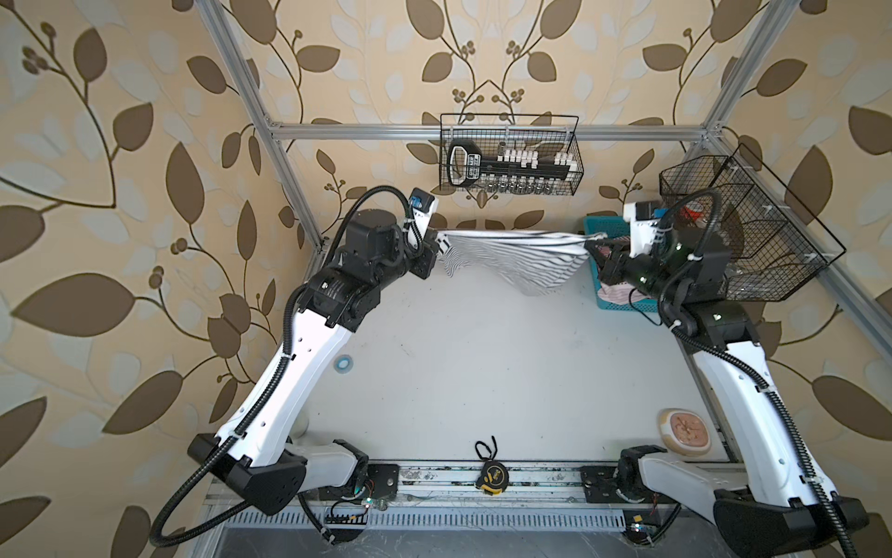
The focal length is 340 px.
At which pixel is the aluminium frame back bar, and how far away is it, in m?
(269, 132), 0.928 m
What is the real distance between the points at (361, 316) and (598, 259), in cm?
44.3
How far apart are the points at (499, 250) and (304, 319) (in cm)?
41.7
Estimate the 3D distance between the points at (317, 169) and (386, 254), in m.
0.71
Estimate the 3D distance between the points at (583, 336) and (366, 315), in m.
0.72
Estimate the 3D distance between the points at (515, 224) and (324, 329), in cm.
91.1
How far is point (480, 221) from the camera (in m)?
1.21
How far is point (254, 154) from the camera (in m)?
0.91
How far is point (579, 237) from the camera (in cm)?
66.1
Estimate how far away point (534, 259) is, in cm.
72.9
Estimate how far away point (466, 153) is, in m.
0.83
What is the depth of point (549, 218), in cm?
118.4
